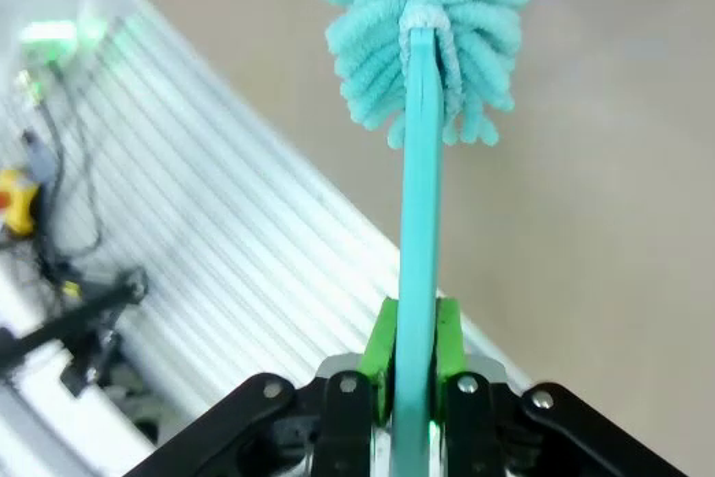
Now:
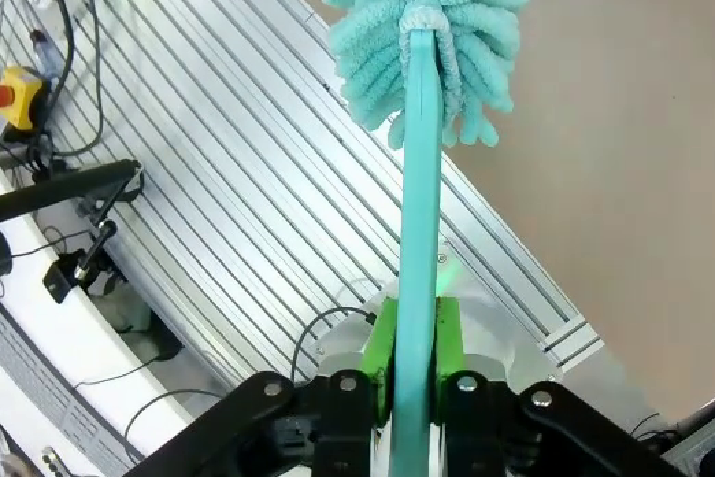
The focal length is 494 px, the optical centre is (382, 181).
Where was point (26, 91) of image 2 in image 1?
[24, 193]
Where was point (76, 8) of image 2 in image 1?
[61, 114]
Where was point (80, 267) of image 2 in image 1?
[93, 368]
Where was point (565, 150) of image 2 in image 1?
[562, 287]
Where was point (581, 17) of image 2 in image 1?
[578, 147]
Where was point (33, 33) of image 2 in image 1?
[24, 135]
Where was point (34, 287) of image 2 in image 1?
[51, 385]
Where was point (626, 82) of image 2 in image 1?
[628, 214]
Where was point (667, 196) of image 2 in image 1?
[671, 322]
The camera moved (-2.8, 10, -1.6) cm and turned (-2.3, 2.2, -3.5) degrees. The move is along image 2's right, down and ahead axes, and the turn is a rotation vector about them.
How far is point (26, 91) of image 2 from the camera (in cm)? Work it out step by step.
In image 1: (24, 193)
Lens distortion: too large to triangulate
Estimated depth ≈ 59.9 cm
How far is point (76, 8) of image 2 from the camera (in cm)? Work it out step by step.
In image 1: (61, 114)
Lens distortion: too large to triangulate
Estimated depth ≈ 59.2 cm
